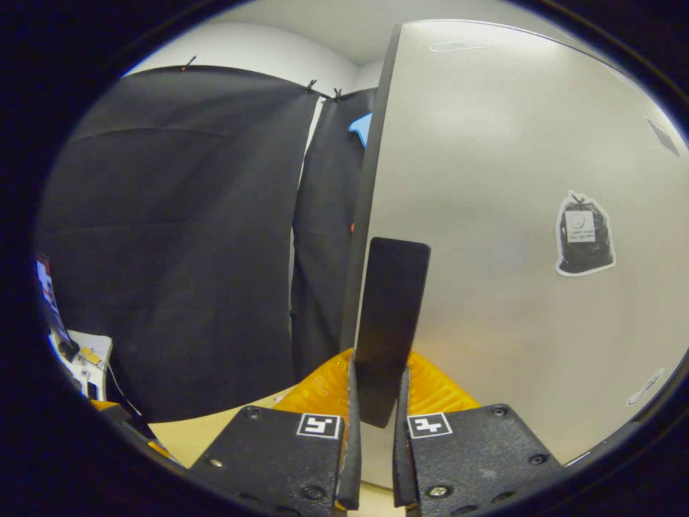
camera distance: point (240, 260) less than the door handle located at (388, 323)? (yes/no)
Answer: No
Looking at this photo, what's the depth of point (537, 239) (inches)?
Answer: Depth: 4.5 inches.
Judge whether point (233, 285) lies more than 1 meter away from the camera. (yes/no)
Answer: No
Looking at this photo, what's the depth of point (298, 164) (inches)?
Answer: It's about 28.4 inches away.
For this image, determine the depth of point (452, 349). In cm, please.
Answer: 14.6 centimeters from the camera.
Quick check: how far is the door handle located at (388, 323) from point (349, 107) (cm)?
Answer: roughly 84.1 centimeters
